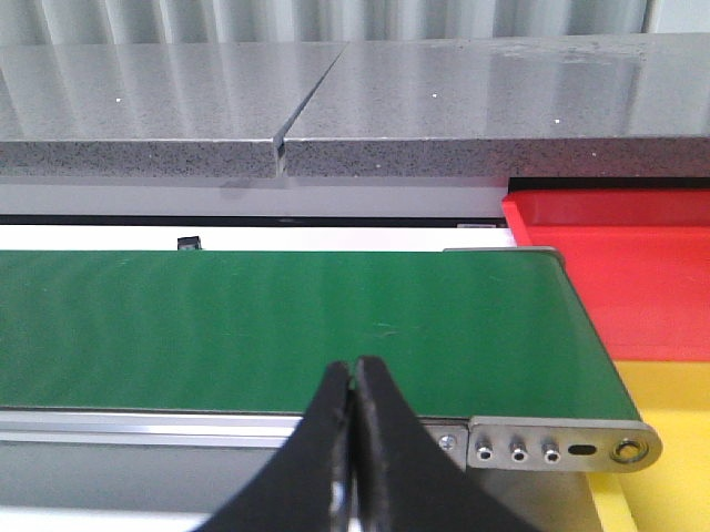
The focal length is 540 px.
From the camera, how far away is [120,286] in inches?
13.61

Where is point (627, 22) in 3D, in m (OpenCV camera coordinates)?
(0.505, -0.422, 1.010)

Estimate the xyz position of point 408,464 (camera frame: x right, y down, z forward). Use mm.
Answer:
(8, 29, 75)

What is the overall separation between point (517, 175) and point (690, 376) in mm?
241

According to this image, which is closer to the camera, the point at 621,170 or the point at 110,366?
the point at 110,366

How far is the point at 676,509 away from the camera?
0.895ft

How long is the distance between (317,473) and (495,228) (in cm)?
50.0

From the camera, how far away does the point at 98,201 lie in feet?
1.91

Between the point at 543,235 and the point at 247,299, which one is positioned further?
the point at 543,235

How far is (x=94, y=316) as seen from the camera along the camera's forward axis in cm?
31.9

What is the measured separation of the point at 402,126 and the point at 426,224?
10.1 cm

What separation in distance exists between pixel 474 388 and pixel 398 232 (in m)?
0.30

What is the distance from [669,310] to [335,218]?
0.31m

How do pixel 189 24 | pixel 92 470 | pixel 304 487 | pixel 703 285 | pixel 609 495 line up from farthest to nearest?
1. pixel 189 24
2. pixel 703 285
3. pixel 92 470
4. pixel 609 495
5. pixel 304 487

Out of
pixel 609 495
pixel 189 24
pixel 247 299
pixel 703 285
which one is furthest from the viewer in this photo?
pixel 189 24

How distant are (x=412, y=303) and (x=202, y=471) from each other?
14.2 centimetres

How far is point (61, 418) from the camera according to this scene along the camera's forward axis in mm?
257

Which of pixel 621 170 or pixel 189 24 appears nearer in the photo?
pixel 621 170

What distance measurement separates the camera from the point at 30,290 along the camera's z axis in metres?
0.34

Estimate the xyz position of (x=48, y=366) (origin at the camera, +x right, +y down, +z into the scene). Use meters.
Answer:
(-0.155, 0.058, 0.282)

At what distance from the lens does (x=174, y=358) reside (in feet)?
0.93

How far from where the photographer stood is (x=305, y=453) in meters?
0.08

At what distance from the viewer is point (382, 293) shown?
0.33 m
